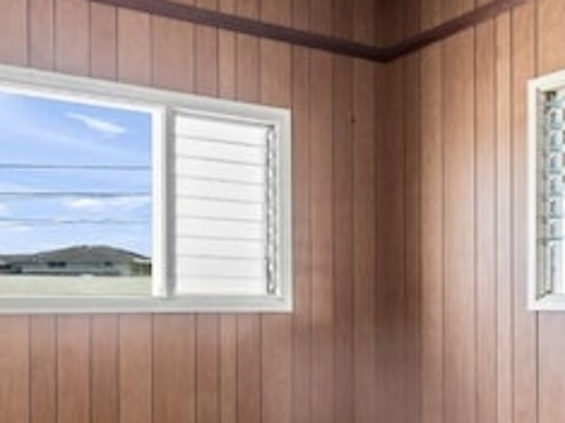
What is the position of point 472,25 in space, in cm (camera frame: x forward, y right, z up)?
(356, 84, 81)

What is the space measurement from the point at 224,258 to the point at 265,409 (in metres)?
0.74

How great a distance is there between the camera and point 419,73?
3.83 metres

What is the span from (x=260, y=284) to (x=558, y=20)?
168 cm

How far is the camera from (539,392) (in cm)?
304

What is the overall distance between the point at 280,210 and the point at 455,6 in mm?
1220

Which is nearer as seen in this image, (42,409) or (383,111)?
(42,409)

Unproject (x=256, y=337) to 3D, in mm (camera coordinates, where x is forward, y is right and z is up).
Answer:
(3494, -125, -601)

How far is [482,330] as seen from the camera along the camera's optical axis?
3329mm

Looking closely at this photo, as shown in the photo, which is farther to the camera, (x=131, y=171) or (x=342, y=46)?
(x=342, y=46)

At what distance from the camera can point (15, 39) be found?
3049 mm

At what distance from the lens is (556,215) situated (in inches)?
122

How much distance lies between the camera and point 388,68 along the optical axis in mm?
4032

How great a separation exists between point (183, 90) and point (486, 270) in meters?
1.55

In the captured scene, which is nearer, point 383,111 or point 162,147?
point 162,147

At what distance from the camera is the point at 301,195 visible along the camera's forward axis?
12.2ft

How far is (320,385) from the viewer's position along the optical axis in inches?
144

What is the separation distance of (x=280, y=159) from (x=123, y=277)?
971 millimetres

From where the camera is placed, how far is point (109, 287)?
3178 millimetres

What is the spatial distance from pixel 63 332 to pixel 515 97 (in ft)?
6.95

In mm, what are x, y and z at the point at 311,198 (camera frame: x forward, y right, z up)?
(3760, 139, 49)
